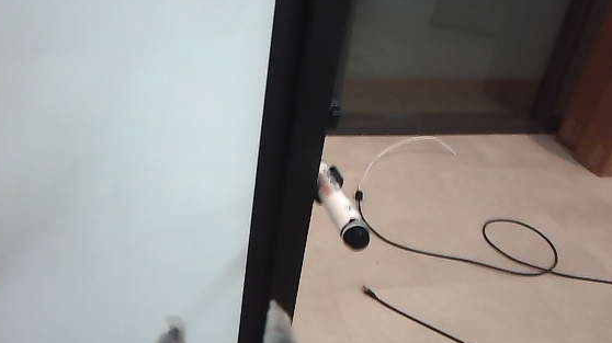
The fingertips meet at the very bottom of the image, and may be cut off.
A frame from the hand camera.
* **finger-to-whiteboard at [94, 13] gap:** 19.7 cm
